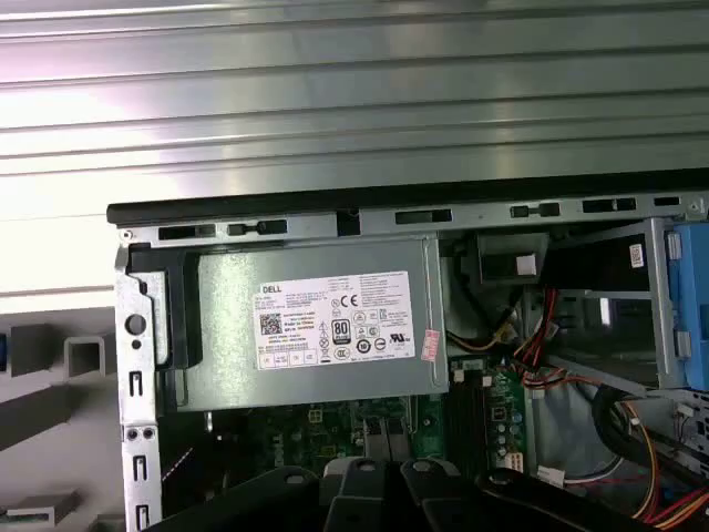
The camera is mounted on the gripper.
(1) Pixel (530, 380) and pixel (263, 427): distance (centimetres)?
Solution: It's about 21cm.
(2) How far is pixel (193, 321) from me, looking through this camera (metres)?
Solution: Pixel (193, 321) sits about 0.21m away.
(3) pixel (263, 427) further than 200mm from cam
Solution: yes
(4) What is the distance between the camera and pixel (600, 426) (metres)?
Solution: The camera is 0.32m from pixel (600, 426).
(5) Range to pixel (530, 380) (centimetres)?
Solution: Its depth is about 34cm.
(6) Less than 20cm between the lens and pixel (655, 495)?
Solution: no
